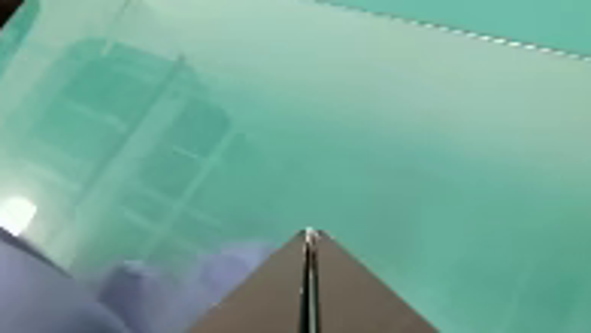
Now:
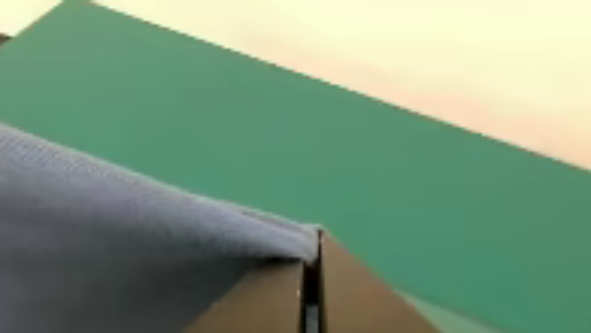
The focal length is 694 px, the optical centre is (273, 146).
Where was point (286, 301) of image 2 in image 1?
on the gripper
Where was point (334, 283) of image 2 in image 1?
on the gripper
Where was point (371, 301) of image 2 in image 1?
on the gripper
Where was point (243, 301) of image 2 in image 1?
on the gripper
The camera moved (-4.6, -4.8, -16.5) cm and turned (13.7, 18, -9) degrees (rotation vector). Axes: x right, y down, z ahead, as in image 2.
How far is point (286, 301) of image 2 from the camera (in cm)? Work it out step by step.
In image 1: it moves with the camera, so can't triangulate
Depth ≈ 12.7 cm
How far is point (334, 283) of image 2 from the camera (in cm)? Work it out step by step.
In image 1: it moves with the camera, so can't triangulate
Depth ≈ 13.8 cm
